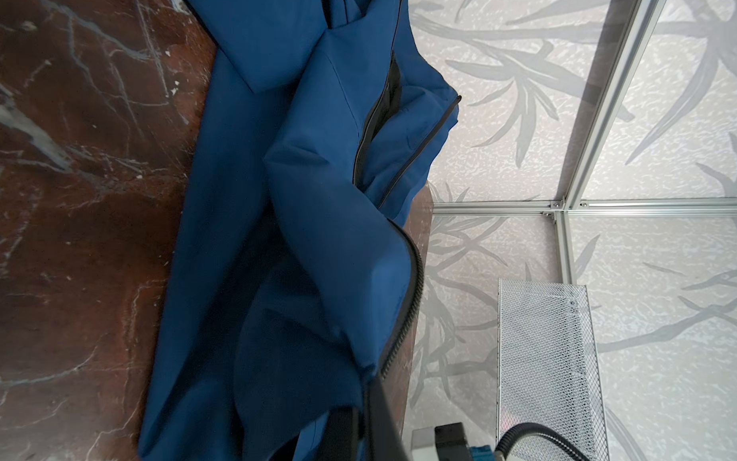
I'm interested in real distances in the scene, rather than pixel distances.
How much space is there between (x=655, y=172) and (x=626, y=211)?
11.9cm

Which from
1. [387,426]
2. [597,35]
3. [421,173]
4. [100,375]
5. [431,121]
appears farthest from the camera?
[597,35]

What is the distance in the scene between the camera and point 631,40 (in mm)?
434

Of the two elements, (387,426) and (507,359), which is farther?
(507,359)

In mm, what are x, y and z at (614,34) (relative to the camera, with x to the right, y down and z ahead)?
(417, -311, 461)

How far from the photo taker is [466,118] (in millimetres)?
657

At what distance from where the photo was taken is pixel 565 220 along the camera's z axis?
77.8 centimetres

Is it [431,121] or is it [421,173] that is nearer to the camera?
[421,173]

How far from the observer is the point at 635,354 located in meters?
0.624

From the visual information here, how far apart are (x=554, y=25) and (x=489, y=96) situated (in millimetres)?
150

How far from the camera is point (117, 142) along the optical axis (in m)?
0.141

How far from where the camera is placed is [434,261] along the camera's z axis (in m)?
0.891

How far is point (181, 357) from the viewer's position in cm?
16.3

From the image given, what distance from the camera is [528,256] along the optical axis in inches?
31.34

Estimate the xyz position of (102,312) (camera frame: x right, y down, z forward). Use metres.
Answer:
(-0.140, 0.040, 0.137)

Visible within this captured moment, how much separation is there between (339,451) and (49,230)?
0.159 metres

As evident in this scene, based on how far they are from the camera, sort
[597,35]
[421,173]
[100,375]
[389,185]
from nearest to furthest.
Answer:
[100,375], [389,185], [421,173], [597,35]

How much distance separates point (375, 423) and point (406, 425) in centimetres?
77.6

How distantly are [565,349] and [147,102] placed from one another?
83.2 centimetres

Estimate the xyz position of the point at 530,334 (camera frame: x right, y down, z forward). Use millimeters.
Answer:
(400, 240, 677)

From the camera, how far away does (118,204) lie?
142 mm

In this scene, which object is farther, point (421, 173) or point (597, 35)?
point (597, 35)

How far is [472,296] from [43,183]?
2.769ft
